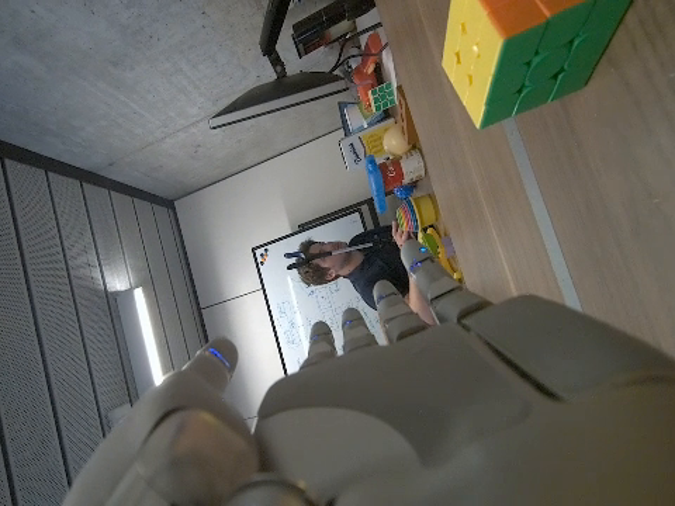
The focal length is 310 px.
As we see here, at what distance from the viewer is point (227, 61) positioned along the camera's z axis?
1.36m

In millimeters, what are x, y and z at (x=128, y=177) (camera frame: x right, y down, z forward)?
(-1384, -457, 1905)

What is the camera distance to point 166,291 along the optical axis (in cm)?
202.1

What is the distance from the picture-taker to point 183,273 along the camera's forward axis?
2.27m

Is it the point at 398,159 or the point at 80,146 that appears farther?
the point at 80,146

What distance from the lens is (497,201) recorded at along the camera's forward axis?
13.37 inches

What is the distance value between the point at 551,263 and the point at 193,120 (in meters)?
1.80

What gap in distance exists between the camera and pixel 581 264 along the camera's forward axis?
0.800 ft

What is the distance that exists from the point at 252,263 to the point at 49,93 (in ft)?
4.80

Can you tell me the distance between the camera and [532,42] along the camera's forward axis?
162mm

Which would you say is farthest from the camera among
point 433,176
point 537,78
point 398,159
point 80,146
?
point 80,146

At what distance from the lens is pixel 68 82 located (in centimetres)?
112.3

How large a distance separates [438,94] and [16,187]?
1.79 meters

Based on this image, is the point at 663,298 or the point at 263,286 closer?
the point at 663,298

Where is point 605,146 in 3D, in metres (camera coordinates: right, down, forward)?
(0.144, -0.053, 0.197)

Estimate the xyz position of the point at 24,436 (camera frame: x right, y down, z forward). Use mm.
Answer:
(-1183, 639, 994)

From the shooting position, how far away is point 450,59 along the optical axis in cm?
20.8

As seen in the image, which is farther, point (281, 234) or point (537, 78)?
point (281, 234)

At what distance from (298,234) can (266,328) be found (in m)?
0.79

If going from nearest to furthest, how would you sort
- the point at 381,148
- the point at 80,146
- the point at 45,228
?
the point at 381,148
the point at 45,228
the point at 80,146

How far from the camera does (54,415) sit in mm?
1115

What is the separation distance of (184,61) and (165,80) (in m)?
0.13

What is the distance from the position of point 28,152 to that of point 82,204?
311mm
